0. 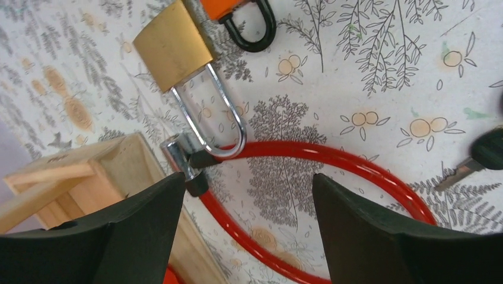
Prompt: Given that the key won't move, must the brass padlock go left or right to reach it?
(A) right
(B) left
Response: (A)

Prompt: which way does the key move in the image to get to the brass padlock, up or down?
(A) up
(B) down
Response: (A)

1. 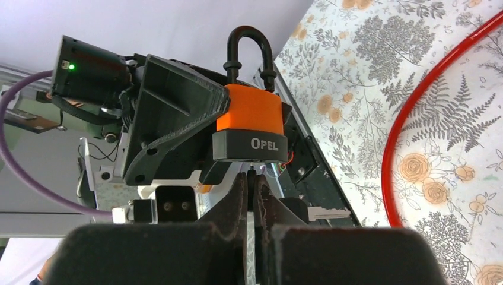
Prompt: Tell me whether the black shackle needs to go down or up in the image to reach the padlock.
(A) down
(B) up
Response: (A)

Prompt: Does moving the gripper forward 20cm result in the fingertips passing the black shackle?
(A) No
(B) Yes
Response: (B)

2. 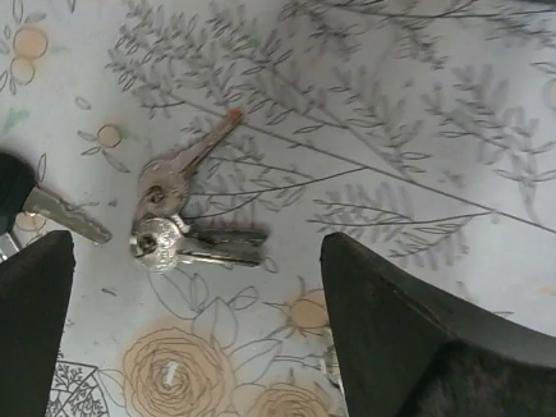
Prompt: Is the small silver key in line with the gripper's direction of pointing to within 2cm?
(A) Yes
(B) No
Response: (B)

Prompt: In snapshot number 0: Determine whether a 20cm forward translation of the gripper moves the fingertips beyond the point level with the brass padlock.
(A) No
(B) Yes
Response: (B)

